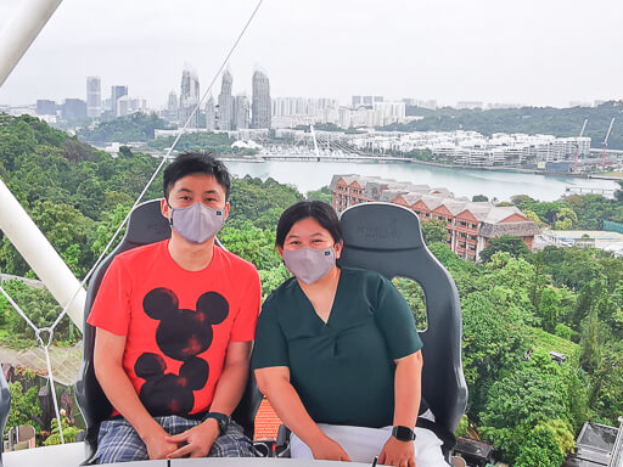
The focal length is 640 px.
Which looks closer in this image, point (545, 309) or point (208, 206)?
point (208, 206)

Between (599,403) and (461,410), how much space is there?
1.59 metres

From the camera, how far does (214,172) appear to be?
173cm

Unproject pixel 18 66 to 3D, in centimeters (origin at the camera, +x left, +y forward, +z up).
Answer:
(131, 277, 75)

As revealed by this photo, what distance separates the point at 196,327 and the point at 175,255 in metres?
0.20

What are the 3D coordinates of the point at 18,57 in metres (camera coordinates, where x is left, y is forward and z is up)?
(1.28, 2.71, 0.77)

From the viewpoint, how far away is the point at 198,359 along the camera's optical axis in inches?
66.0

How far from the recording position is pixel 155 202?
1.82m

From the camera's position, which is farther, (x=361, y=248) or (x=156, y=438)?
(x=361, y=248)

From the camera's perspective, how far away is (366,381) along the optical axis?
66.4 inches

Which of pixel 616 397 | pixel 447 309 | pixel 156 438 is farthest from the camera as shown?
pixel 616 397

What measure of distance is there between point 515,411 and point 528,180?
44.1 inches

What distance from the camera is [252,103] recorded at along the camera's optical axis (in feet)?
11.2

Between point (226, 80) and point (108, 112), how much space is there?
94 cm

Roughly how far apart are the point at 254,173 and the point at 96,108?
1.34 m

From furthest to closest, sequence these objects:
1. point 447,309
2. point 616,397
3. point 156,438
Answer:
point 616,397, point 447,309, point 156,438

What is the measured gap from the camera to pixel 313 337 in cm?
167

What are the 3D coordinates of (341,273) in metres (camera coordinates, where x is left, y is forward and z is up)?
(-0.08, 1.75, -0.11)

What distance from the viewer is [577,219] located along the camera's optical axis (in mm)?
3137

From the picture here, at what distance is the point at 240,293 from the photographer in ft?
5.62

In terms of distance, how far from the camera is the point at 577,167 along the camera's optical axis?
3230 millimetres

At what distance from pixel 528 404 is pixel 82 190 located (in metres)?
2.82
